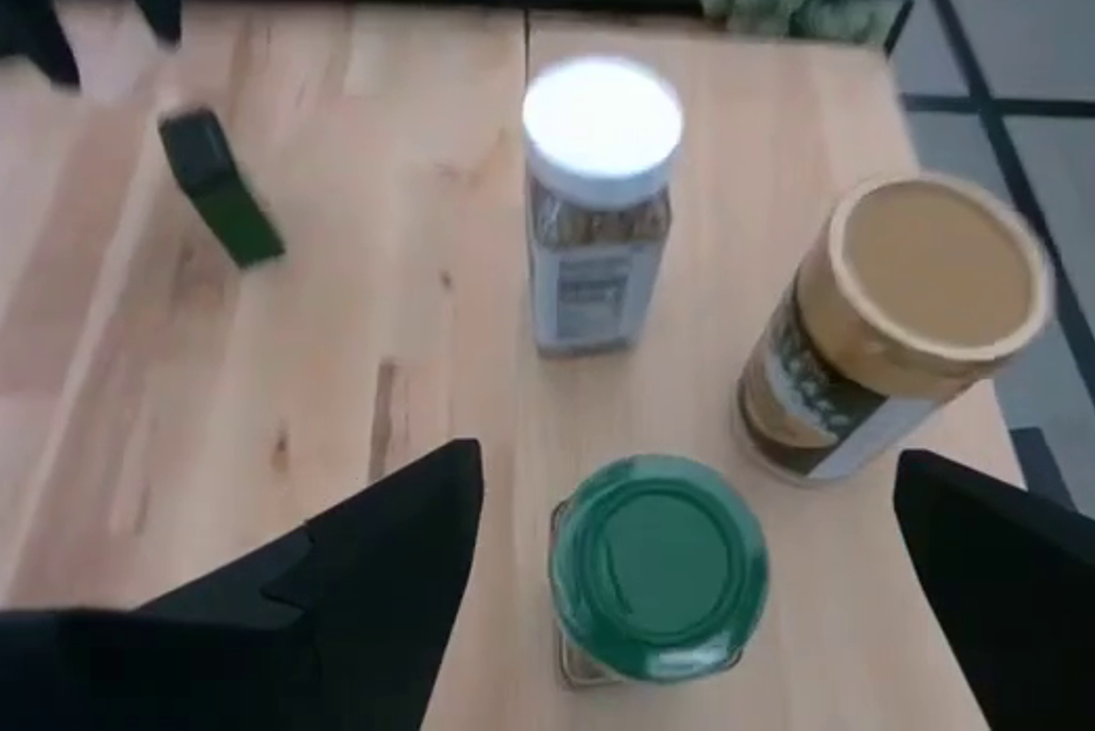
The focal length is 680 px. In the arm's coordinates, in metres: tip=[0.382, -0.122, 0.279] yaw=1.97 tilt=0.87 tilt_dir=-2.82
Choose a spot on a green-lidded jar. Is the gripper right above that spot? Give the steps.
Green-lidded jar: at (656, 564)
Where the gripper would land: (664, 528)
Offset right in the picture ~ -0.002 m
Offset up in the picture ~ -0.008 m
Picture right, in the arm's axes = (cos(yaw), sin(yaw)) = (cos(1.97), sin(1.97)) = (-0.389, 0.921)
Picture up, in the arm's axes = (-sin(yaw), cos(yaw)) = (-0.921, -0.389)
Move = offset right * picture right + offset up * picture up = -0.002 * (-0.389, 0.921) + (-0.008) * (-0.921, -0.389) = (0.008, 0.001) m
New position = tip + move = (0.382, -0.122) + (0.008, 0.001) = (0.390, -0.121) m
Length of the move = sqrt(0.008**2 + 0.001**2) = 0.008 m
Lined up (within 0.02 m)? 0.008 < 0.02, so yes
